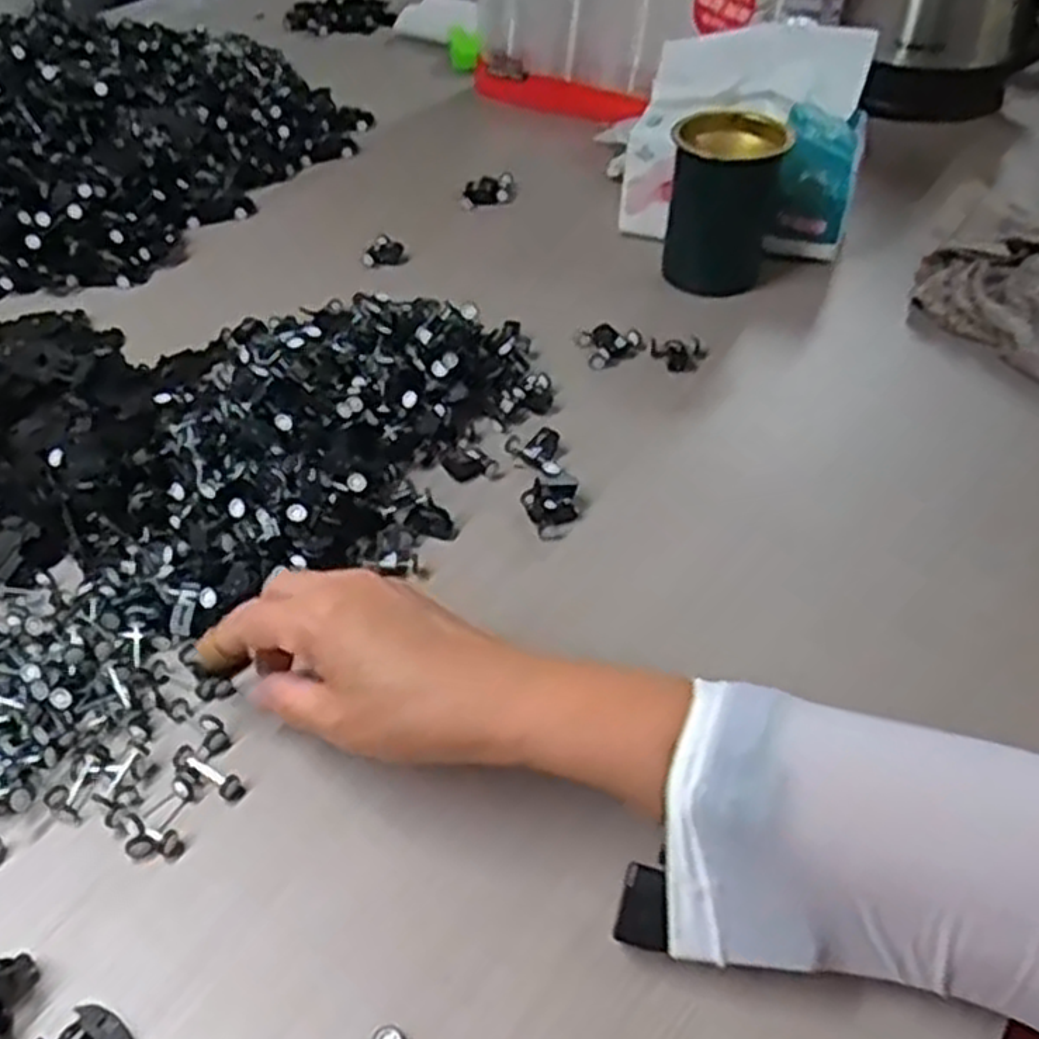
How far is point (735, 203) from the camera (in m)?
0.656
